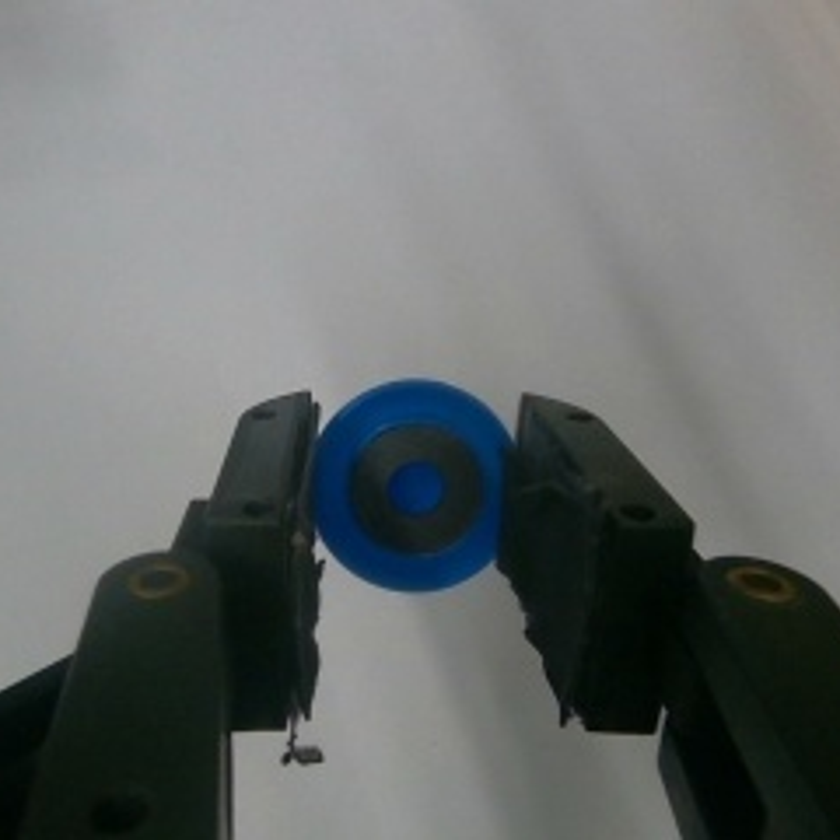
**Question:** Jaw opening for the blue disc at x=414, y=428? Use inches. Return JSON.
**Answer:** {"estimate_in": 0.8}

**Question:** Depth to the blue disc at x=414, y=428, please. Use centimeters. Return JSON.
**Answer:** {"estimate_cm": 8.6}

